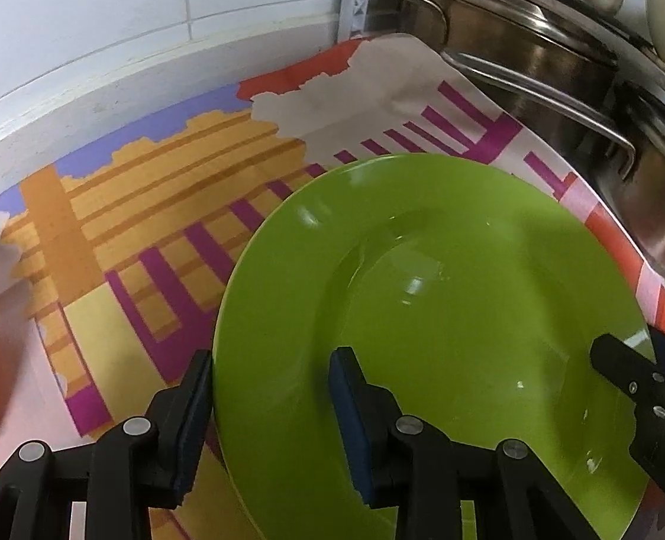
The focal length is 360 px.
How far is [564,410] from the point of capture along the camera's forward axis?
0.438 feet

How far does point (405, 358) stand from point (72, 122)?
216 mm

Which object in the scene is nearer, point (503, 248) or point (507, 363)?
point (507, 363)

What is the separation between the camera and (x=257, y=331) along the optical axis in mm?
114

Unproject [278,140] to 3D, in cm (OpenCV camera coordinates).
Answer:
(-3.0, -7.6, 20.3)

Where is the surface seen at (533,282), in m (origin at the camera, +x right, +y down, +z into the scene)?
(0.101, 0.006, 0.162)

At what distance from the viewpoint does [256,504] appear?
0.269 ft

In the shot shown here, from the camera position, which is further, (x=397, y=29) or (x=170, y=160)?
(x=397, y=29)

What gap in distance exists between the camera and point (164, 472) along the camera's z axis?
0.064 m

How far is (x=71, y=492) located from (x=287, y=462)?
0.198ft

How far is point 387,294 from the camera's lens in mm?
148

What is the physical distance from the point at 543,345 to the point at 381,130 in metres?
0.162

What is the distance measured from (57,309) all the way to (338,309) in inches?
4.77

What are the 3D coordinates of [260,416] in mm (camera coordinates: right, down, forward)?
(-20, 43, 100)

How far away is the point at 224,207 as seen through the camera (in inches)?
6.66

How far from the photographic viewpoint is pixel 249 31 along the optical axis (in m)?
0.216

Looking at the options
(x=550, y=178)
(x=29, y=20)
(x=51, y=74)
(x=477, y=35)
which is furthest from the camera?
(x=550, y=178)

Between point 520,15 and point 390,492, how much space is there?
243mm

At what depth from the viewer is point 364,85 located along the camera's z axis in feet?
0.823

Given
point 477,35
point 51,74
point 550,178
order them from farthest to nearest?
point 550,178, point 477,35, point 51,74

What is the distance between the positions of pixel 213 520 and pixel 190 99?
23.3 centimetres

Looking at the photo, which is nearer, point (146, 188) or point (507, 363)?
point (507, 363)

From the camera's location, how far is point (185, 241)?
155mm
